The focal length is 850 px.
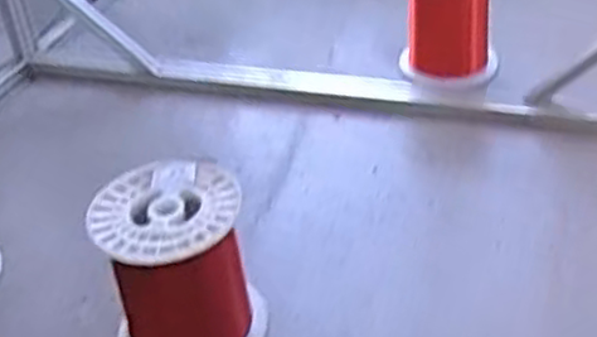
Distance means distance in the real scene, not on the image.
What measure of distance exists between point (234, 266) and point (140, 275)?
0.390 feet

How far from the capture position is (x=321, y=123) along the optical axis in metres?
1.659

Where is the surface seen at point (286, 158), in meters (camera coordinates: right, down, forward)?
(-0.019, -0.019, 1.570)

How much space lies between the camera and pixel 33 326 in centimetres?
130.6

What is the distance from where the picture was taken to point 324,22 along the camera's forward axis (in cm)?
201.9

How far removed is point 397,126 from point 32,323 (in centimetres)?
73.4

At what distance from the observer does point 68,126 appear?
1759 mm

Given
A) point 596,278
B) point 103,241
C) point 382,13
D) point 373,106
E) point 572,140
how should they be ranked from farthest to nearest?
point 382,13, point 373,106, point 572,140, point 596,278, point 103,241

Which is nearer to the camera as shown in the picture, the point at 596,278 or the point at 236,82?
the point at 596,278

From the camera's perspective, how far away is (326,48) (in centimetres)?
195.1

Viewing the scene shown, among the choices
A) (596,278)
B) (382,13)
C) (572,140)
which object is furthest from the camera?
(382,13)

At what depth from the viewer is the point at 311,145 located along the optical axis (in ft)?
5.245

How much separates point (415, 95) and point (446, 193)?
12.46 inches

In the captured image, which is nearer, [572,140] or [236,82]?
[572,140]

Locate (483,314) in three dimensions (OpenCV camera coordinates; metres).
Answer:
(0.269, 0.212, 1.218)

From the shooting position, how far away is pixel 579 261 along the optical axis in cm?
128.3

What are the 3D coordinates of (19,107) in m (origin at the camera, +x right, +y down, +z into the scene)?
(-0.563, -0.125, 1.796)

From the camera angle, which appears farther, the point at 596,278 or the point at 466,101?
the point at 466,101

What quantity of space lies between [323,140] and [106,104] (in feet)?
1.581

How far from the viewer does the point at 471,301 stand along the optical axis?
1241 millimetres

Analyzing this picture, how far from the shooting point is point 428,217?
1.393 meters

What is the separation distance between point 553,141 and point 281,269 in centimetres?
58.1

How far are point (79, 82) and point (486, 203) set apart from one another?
35.79 inches
